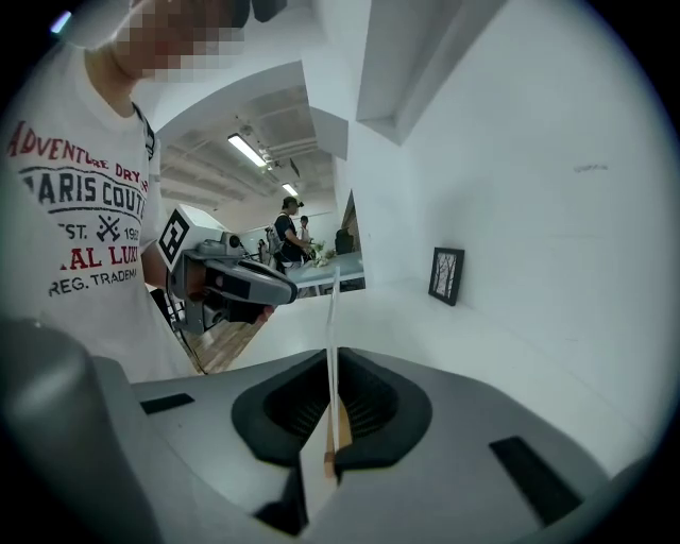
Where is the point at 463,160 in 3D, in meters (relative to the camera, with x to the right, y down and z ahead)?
(0.282, -0.249, 0.272)

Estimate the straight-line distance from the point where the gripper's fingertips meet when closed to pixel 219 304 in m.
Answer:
0.18

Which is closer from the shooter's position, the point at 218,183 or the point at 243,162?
the point at 243,162

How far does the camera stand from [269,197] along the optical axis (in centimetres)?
416.3

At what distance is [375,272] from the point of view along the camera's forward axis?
25.89 inches

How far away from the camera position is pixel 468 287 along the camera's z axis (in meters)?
0.35

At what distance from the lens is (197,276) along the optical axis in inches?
5.94

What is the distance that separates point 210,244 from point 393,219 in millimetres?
606

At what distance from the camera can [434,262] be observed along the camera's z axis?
0.47 m

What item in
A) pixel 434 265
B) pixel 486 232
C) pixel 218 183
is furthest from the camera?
pixel 218 183

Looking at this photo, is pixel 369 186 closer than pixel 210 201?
Yes

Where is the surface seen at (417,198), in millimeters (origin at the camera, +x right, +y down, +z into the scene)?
(285, -267, 537)

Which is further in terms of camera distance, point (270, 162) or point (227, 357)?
point (270, 162)

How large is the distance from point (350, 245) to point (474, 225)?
236.4 centimetres

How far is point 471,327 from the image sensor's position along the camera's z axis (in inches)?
11.34

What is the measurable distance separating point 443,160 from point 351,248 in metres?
2.31

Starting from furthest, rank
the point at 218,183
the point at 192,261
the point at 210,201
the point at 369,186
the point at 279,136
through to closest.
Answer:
the point at 210,201, the point at 218,183, the point at 279,136, the point at 369,186, the point at 192,261

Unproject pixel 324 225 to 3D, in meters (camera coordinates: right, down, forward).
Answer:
(-0.425, -1.189, 4.227)

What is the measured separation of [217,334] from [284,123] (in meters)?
3.50

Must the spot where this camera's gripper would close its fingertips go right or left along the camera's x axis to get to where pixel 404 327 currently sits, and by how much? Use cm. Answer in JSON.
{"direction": "right", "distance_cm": 16.0}

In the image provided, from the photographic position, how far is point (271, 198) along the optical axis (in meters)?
4.17

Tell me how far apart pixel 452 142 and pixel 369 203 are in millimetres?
359

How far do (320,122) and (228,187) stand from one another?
4.30m

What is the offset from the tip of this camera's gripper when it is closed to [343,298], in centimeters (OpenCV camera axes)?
(2.0, 5.4, 50.0)

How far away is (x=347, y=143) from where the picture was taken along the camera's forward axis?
0.72 metres

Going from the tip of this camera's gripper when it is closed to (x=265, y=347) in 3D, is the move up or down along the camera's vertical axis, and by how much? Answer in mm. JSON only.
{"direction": "down", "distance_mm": 145}

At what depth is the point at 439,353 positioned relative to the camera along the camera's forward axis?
25.5cm
